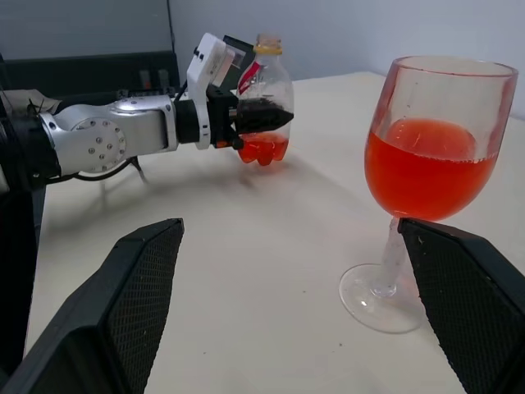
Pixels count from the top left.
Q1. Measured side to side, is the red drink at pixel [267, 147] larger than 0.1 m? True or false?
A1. False.

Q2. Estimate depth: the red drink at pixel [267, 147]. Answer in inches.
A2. 15.8 in.

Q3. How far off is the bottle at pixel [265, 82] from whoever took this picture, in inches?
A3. 14.3 in.

